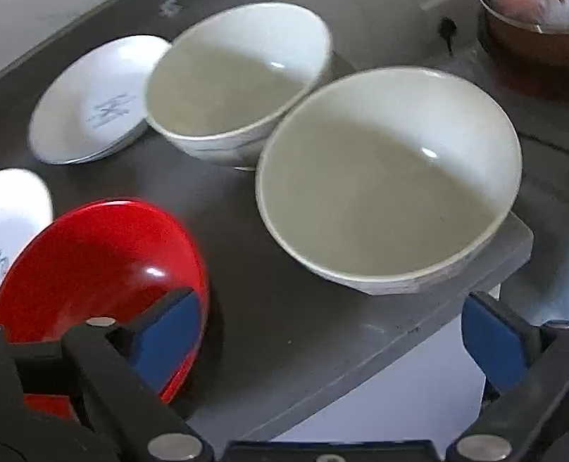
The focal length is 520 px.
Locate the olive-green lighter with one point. no olive-green lighter in this image
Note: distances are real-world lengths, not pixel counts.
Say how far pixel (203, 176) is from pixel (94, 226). 11.5 cm
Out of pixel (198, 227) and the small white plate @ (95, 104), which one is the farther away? the small white plate @ (95, 104)
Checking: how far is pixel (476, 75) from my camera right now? 71.2 cm
